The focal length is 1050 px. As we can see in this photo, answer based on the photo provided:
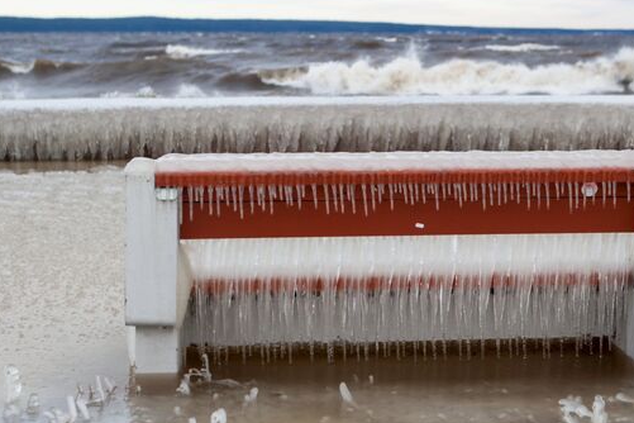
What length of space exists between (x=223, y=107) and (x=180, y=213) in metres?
8.36

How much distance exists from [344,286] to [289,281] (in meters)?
0.23

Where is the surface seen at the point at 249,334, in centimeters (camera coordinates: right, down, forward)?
(-29, 53, 452)

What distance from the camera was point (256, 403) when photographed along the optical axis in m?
3.90

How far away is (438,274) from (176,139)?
724 centimetres

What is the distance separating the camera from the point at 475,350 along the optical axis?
457cm

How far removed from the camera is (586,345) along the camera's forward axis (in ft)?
15.1

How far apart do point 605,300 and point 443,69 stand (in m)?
22.1

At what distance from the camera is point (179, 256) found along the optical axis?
407 cm

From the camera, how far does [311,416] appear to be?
148 inches

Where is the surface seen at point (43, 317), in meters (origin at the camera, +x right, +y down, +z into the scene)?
(-1.31, 0.51, 5.08)

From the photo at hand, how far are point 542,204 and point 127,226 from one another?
1.63 meters

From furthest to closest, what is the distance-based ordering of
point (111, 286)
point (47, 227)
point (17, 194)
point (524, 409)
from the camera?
point (17, 194) → point (47, 227) → point (111, 286) → point (524, 409)

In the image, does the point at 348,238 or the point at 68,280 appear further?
the point at 68,280

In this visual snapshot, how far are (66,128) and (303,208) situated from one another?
773 cm

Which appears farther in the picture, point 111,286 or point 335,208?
point 111,286

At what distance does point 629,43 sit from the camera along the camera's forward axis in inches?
1714

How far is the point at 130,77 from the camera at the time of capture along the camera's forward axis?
2674cm

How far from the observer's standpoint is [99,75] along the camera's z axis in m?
27.3

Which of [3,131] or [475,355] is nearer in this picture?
[475,355]

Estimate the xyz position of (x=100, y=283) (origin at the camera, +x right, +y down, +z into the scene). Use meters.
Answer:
(-1.17, 0.39, 5.70)

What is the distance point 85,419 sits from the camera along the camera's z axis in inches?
146

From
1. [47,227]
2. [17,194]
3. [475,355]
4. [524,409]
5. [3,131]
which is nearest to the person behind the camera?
[524,409]
